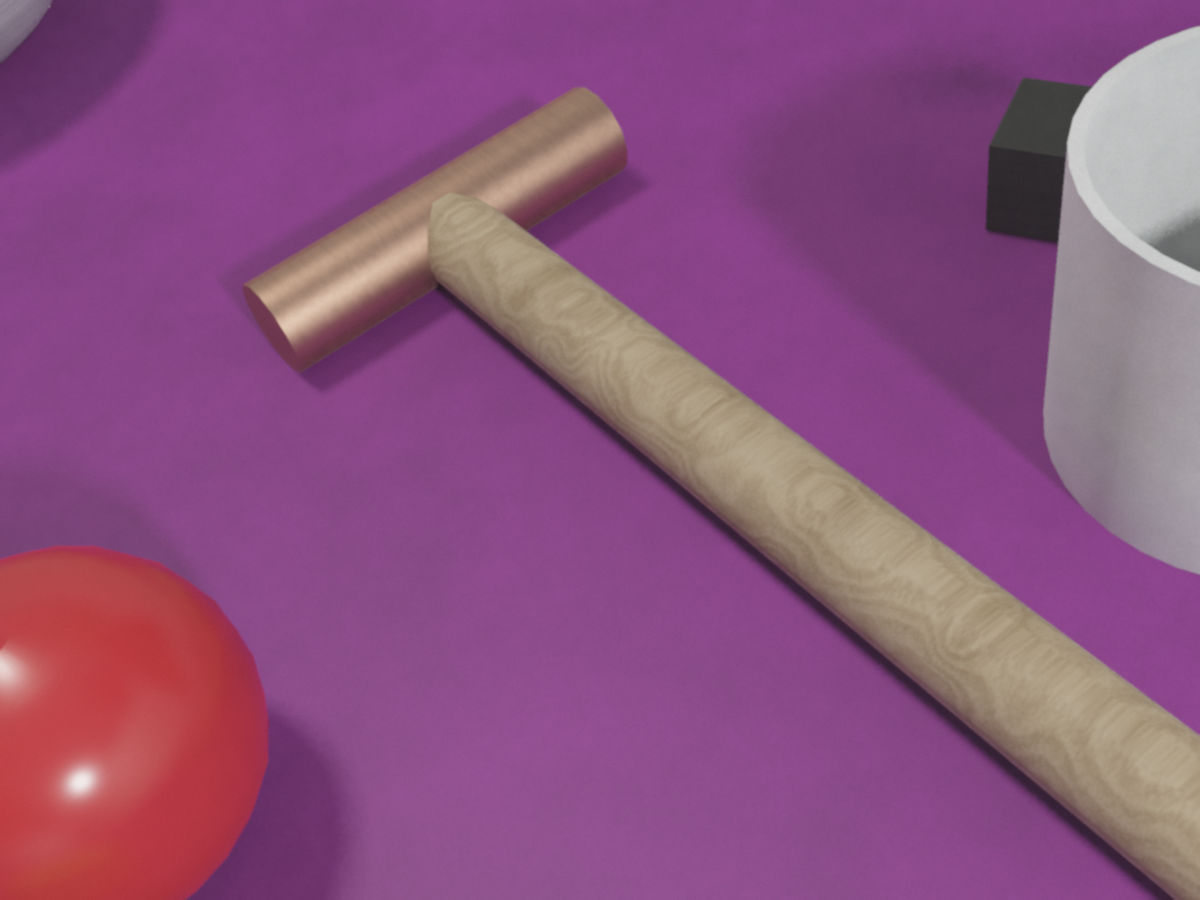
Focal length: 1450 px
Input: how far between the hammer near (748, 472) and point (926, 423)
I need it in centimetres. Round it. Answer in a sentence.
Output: The distance separating the hammer near (748, 472) and point (926, 423) is roughly 6 cm.
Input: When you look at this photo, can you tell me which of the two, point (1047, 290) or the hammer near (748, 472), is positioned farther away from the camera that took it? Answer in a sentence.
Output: As for point (1047, 290) and the hammer near (748, 472), the farther away is point (1047, 290).
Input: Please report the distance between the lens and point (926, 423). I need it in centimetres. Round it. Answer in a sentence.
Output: The depth of point (926, 423) is 34 cm.
